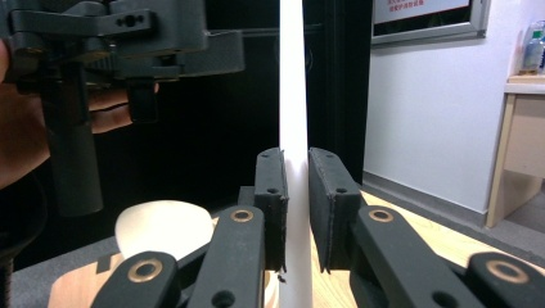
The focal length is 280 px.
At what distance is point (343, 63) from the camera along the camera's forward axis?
1.505 metres

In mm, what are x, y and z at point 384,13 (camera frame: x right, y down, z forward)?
(617, -768, 1517)

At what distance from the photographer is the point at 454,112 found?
4.441ft

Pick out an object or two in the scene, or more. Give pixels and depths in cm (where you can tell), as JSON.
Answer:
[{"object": "jar", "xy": [163, 232]}, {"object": "strip", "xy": [294, 116], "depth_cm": 9.6}]

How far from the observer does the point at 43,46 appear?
0.371ft

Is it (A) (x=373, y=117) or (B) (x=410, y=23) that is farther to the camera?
(A) (x=373, y=117)

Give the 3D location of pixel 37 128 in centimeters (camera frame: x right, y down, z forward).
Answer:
(-16.5, -1.8, 19.6)

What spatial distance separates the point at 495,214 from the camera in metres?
1.352

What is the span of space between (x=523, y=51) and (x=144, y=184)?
1.730 metres

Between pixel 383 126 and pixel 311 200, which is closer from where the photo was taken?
pixel 311 200

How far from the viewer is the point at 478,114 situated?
126.7 cm

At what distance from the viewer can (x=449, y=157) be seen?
1431 mm

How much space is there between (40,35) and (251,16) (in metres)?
1.409

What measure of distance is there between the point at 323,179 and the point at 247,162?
1502mm

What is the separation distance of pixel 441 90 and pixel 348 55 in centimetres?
49.1

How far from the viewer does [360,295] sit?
0.069m

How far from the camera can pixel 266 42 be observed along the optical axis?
1.463 metres
